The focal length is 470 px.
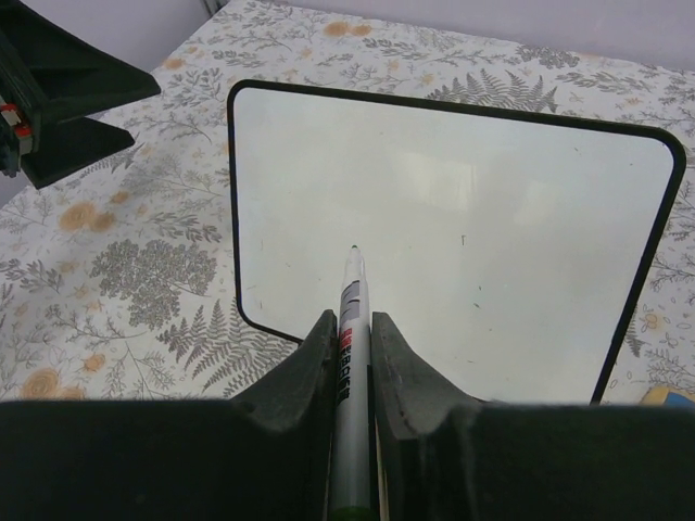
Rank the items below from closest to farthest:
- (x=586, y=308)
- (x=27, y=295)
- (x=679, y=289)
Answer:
(x=586, y=308) → (x=679, y=289) → (x=27, y=295)

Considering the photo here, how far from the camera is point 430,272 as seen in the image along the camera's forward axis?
0.327 metres

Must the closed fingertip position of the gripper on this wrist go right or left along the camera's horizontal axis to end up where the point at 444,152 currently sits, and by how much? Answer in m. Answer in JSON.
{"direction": "right", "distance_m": 0.058}

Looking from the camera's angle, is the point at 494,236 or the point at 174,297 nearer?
the point at 494,236

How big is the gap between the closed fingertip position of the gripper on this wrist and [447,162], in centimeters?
17.6

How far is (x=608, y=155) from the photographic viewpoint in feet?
0.827

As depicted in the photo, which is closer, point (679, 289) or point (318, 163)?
point (318, 163)

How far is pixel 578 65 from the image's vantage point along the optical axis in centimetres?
57.3

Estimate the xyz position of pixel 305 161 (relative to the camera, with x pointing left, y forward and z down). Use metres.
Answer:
(0.030, 0.339, -0.071)

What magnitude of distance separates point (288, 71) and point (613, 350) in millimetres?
559

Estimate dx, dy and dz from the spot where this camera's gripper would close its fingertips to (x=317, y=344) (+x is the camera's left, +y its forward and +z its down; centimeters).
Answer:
(1.0, -3.5, 0.0)

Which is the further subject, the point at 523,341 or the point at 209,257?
the point at 209,257

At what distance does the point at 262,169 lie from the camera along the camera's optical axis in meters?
0.359

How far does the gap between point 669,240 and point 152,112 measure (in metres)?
0.654

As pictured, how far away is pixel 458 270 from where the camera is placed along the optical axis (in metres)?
0.316

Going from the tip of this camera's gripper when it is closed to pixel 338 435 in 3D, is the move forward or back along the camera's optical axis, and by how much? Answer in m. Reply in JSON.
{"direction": "back", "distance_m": 0.055}

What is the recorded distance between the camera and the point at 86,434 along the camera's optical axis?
0.033 metres

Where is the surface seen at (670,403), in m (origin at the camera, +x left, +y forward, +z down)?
(-0.234, 0.330, 0.104)

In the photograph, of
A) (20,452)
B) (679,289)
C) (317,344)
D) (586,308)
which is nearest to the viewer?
(20,452)

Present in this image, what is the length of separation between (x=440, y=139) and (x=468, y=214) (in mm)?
51

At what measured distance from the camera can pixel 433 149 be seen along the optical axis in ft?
0.965

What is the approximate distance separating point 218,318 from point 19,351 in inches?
8.42

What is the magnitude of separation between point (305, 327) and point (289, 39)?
0.505 metres

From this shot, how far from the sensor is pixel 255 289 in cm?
40.7

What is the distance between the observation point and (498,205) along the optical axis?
0.947 feet

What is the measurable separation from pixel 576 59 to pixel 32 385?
711mm

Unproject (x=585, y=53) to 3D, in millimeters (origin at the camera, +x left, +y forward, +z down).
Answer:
(-300, 582, -261)
